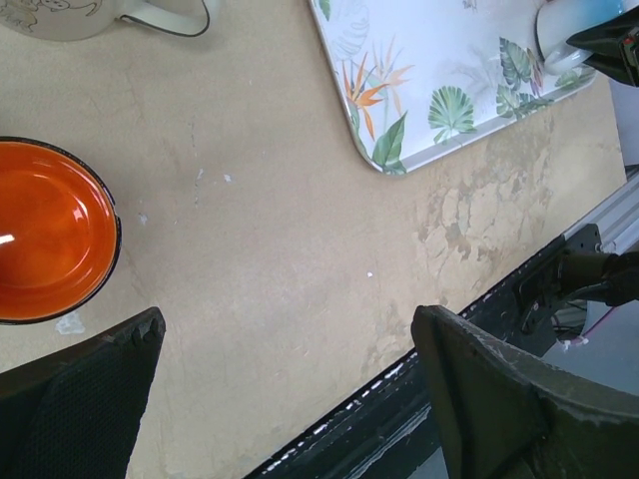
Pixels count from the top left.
Seen from the camera, pixel (197,212) lies further off than the orange mug @ (5,230) by about seven centimetres.
Taking depth into account, the orange mug @ (5,230) and pixel (468,252) are forty-three centimetres apart.
Behind pixel (146,51), at a greater camera distance, sits pixel (583,131), by thirty centimetres.
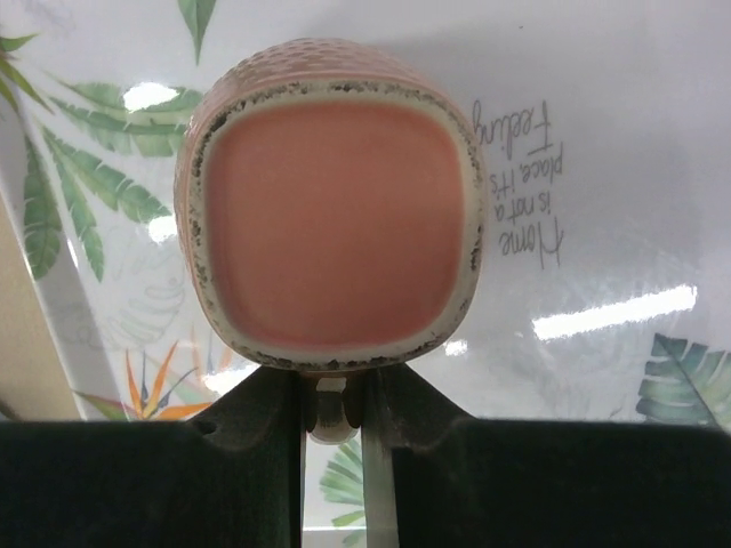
Seen from the camera, pixel (125,405) lies further off than pixel (371,200) by about sixteen centimetres.
Taking depth into account, pixel (536,24) and the salmon mug @ (331,206) are thirteen centimetres apart.
